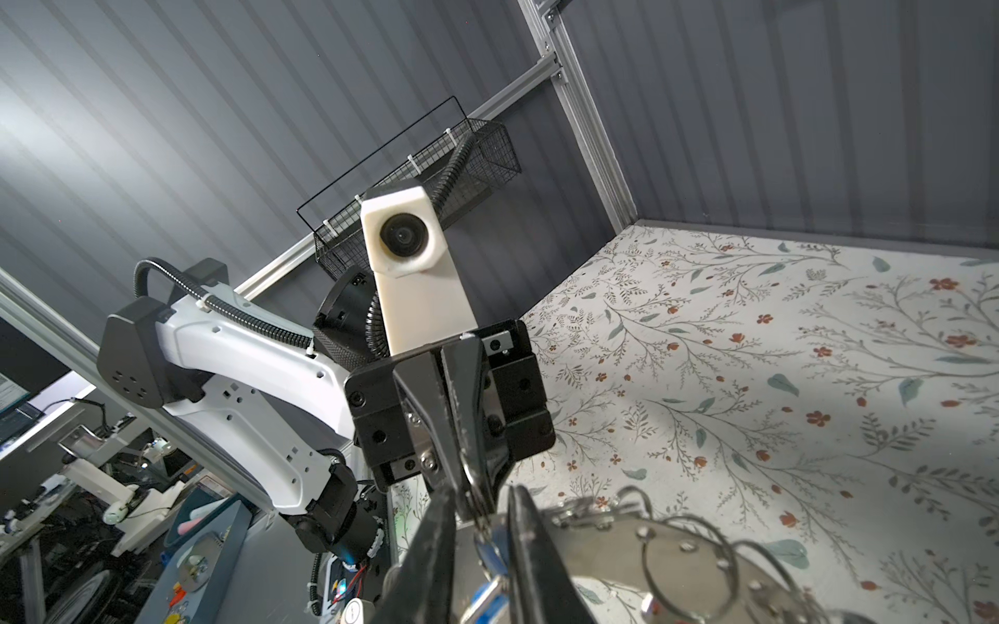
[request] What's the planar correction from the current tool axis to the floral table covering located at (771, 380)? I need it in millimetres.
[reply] 320 millimetres right, 153 millimetres down.
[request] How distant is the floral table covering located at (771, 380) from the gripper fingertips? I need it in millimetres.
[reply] Roughly 429 millimetres.
